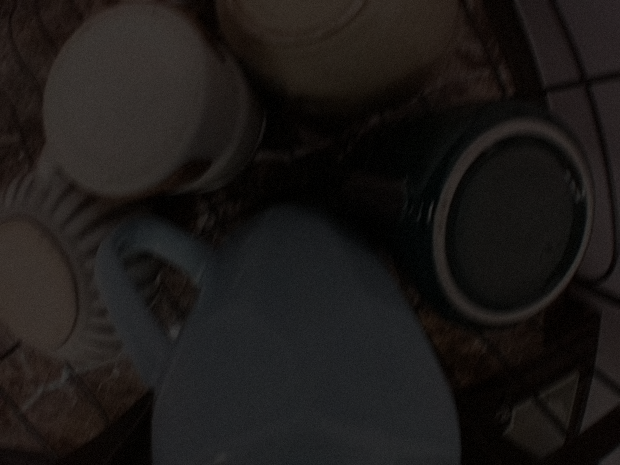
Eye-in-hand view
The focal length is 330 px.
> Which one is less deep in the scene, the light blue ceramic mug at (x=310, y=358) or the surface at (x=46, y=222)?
The light blue ceramic mug at (x=310, y=358).
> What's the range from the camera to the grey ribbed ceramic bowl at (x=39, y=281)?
4.1 inches.
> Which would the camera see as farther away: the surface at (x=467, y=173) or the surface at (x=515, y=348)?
The surface at (x=515, y=348).
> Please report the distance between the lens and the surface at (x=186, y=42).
3.2 inches.
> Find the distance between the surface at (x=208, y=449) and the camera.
1.9 inches.
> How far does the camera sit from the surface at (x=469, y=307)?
3.8 inches.
